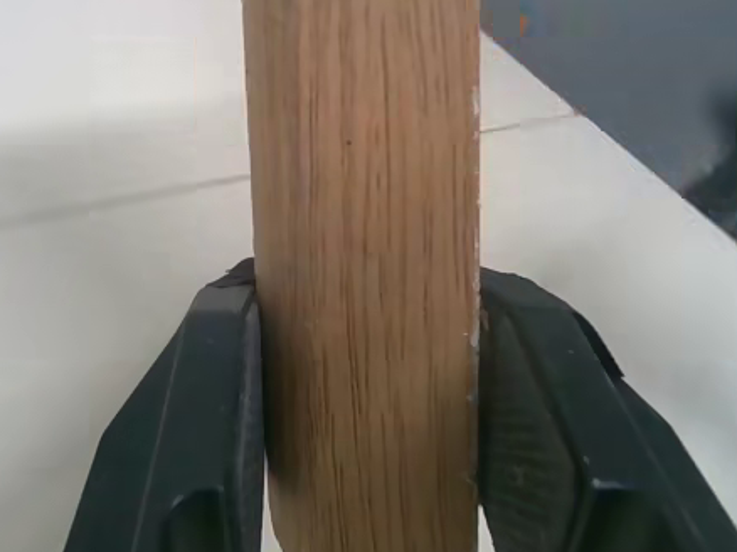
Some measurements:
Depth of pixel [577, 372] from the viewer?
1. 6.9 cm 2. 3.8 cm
1
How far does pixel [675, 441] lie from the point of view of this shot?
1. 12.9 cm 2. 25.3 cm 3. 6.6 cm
3
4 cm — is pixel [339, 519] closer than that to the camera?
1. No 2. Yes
1
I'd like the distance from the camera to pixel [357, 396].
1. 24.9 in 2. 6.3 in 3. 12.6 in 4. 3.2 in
4
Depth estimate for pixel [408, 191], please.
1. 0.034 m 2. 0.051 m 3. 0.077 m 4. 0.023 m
3
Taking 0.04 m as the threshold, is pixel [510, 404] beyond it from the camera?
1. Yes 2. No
1
